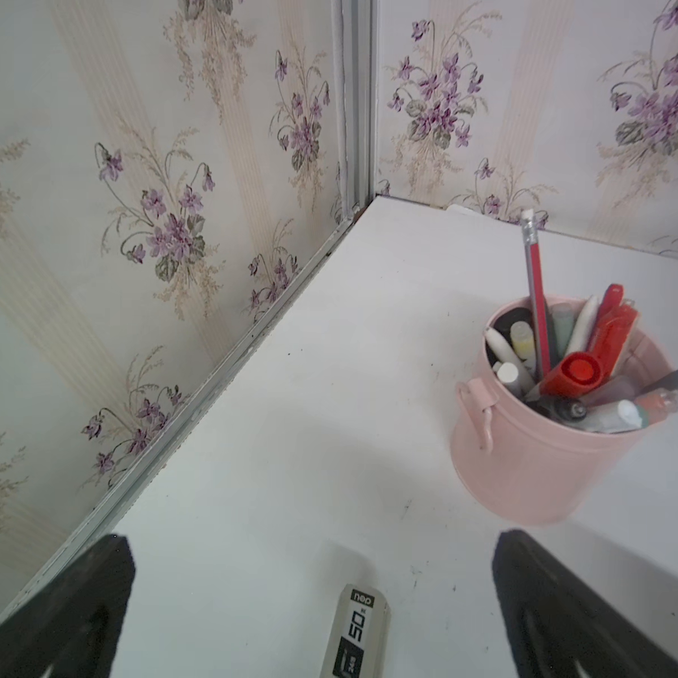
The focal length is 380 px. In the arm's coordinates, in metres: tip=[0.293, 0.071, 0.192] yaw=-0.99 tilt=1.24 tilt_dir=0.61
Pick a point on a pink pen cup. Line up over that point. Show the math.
Pink pen cup: at (530, 464)
Where the gripper would land: (337, 642)
Offset right in the picture: about 0.112 m
Offset up in the picture: about 0.068 m
Picture right, in the arm's axes = (cos(yaw), sin(yaw)) = (cos(-0.99), sin(-0.99)) = (0.549, -0.836)
Picture up, in the arm's axes = (-sin(yaw), cos(yaw)) = (0.836, 0.549)
Move = offset right * picture right + offset up * picture up = 0.112 * (0.549, -0.836) + 0.068 * (0.836, 0.549) = (0.118, -0.056) m
Target = tip + move = (0.293, 0.071) + (0.118, -0.056) = (0.411, 0.015) m
Length of the move = sqrt(0.118^2 + (-0.056)^2) = 0.131 m
Lined up already (within 0.02 m)? 0.131 >= 0.02, so no
